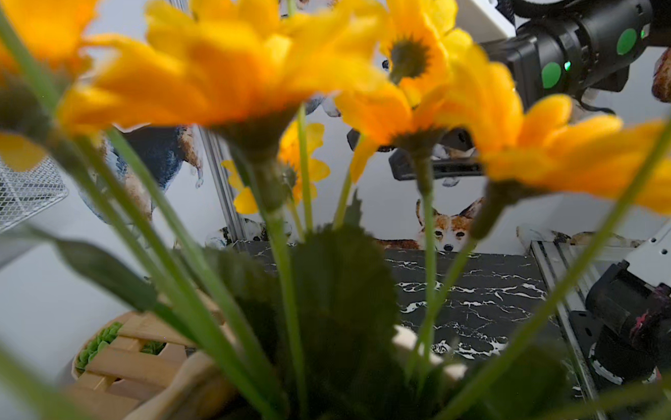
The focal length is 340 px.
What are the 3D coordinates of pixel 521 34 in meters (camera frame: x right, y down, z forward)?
(0.120, -0.105, 0.230)

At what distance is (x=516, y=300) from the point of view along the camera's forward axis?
623 millimetres

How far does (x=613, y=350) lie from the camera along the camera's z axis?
0.449 metres

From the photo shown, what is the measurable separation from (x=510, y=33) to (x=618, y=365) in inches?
17.88

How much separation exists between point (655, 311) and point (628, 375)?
0.372ft

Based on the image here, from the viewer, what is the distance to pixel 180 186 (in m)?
0.753

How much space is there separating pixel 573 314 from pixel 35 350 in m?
0.822

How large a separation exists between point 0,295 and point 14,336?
56mm

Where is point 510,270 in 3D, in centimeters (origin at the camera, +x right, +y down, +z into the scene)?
(35.0, 11.6, 69.2)

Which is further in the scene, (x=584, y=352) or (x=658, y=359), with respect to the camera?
(x=584, y=352)

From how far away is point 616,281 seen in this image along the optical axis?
427 mm

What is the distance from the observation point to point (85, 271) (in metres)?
0.066

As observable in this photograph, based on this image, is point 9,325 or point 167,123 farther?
point 9,325

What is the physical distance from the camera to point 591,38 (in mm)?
230

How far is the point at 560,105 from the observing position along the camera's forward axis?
69mm

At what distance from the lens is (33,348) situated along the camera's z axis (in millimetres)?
459

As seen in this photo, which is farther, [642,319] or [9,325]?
[9,325]

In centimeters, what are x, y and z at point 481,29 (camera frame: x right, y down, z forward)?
(9.1, -10.5, 22.1)

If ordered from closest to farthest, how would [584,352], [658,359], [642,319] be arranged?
[642,319] → [658,359] → [584,352]

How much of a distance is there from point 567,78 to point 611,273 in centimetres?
31.7

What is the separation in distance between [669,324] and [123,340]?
565mm

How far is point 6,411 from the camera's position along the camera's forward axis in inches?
16.75

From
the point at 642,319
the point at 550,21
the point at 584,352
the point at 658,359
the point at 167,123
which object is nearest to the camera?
the point at 167,123
